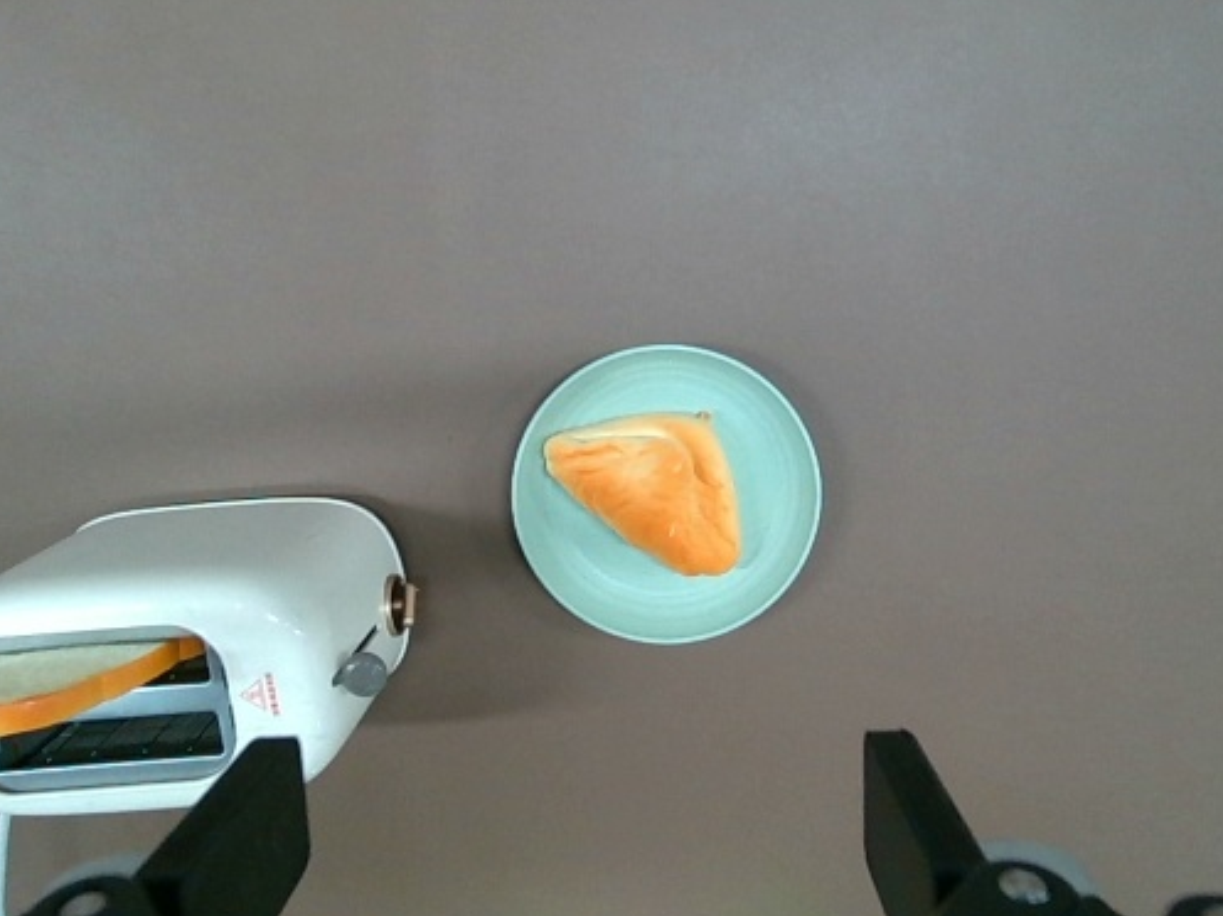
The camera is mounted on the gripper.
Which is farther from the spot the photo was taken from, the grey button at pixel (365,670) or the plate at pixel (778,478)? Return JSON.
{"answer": "plate"}

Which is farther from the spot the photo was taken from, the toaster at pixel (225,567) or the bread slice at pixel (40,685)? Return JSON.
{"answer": "toaster"}

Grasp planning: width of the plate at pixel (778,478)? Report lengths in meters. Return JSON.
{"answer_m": 0.202}

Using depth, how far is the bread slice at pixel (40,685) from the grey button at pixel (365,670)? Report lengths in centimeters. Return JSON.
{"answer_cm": 14.8}

